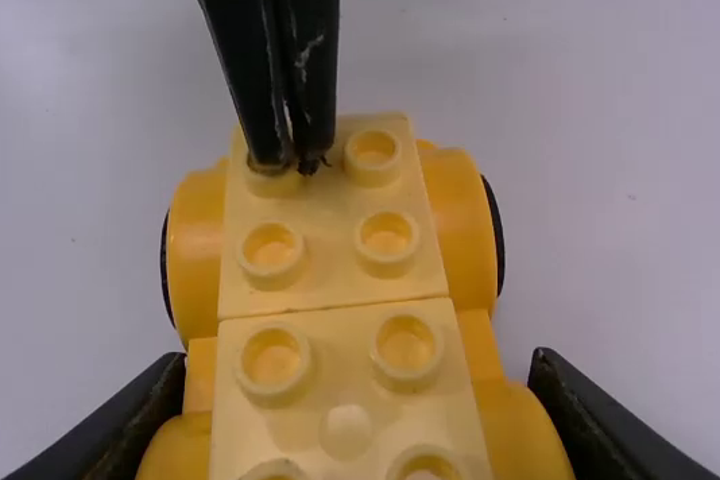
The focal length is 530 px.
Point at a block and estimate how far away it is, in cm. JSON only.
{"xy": [347, 405], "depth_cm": 6.5}
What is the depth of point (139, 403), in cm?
7.4
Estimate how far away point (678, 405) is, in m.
0.10
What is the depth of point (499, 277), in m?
0.10
